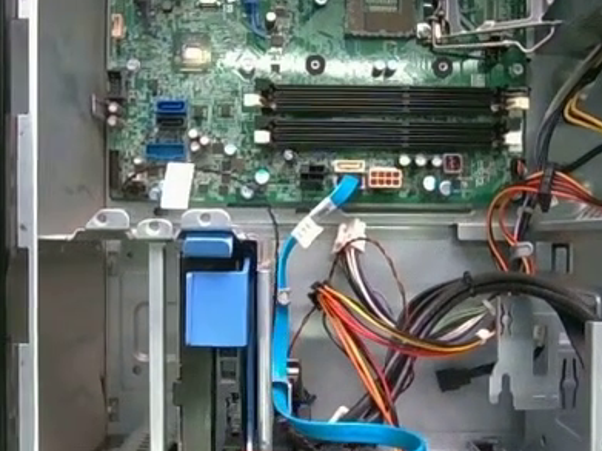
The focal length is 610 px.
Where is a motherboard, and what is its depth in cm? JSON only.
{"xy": [299, 3], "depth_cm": 35.6}
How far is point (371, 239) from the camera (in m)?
0.37
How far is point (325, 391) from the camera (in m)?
0.37
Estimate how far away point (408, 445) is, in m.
0.23
